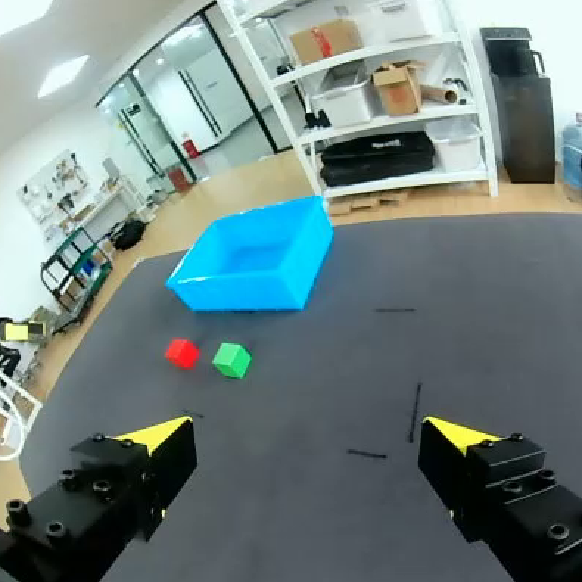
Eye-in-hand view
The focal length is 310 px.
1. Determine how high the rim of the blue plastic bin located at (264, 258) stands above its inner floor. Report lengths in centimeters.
7.3 centimeters
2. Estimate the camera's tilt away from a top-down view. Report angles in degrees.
53°
